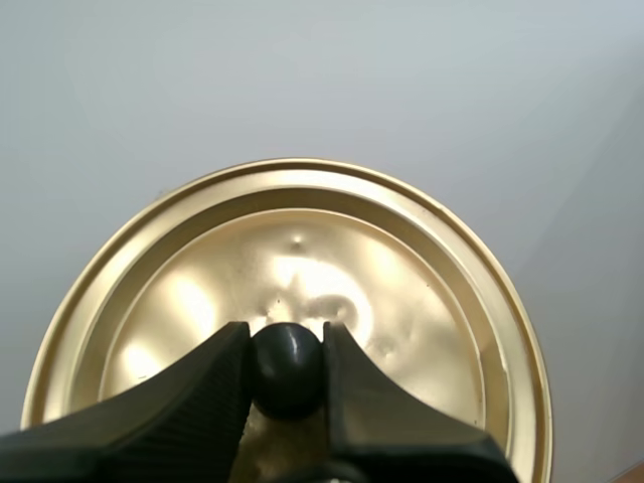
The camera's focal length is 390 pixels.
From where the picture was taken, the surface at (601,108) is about 52.3 centimetres away.
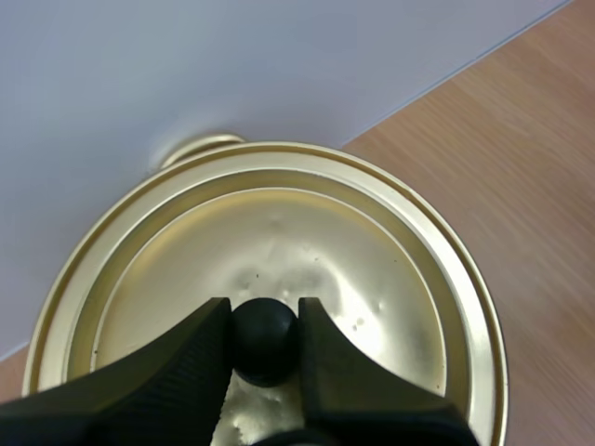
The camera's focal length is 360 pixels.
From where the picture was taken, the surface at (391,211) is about 15.0 centimetres away.
